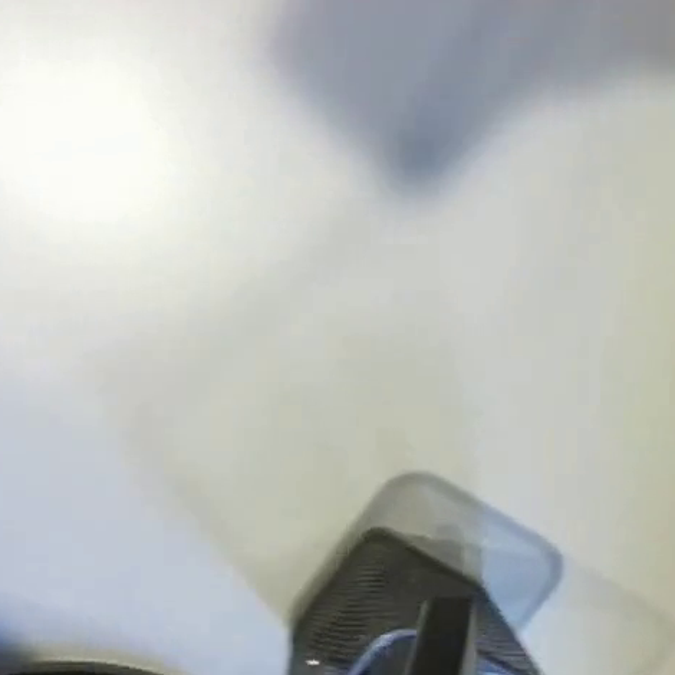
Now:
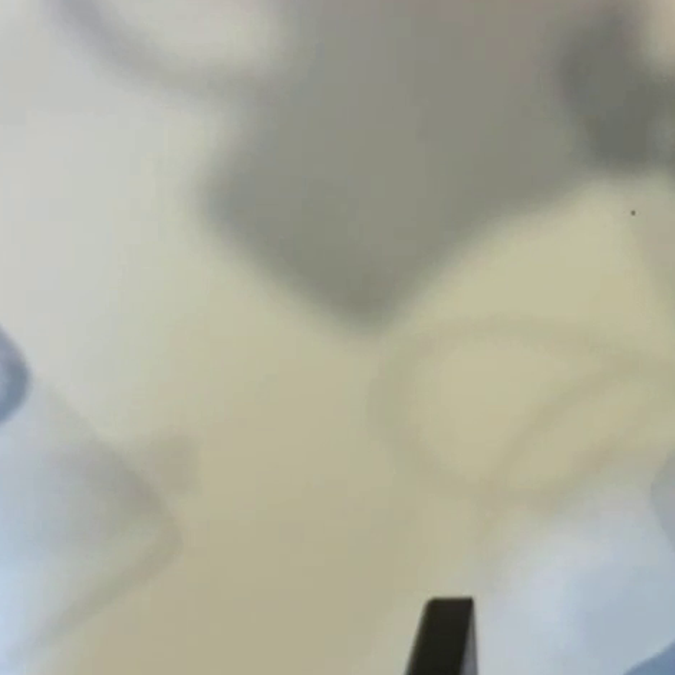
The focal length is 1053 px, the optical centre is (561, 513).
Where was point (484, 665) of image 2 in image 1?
out of view
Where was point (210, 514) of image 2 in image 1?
out of view
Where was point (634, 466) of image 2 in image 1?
out of view
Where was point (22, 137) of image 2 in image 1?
[528, 414]
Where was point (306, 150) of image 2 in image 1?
out of view
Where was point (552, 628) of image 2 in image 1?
out of view
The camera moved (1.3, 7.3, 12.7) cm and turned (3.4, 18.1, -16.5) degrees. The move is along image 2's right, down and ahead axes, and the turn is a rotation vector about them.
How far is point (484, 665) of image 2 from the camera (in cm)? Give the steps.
Match in image 1: out of view, so can't triangulate
Depth by eye ≈ 49.8 cm
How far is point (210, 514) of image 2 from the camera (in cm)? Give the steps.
Match in image 1: out of view, so can't triangulate
Depth by eye ≈ 40.3 cm
